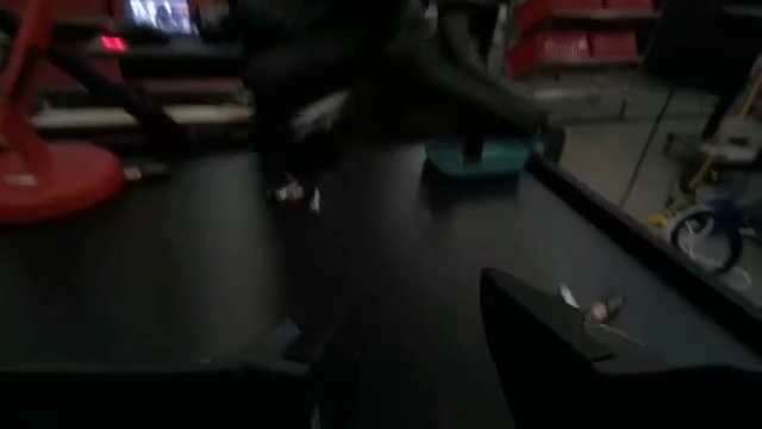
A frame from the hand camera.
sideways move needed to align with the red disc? left by 34.6 centimeters
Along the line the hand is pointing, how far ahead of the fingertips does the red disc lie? 27.3 centimeters
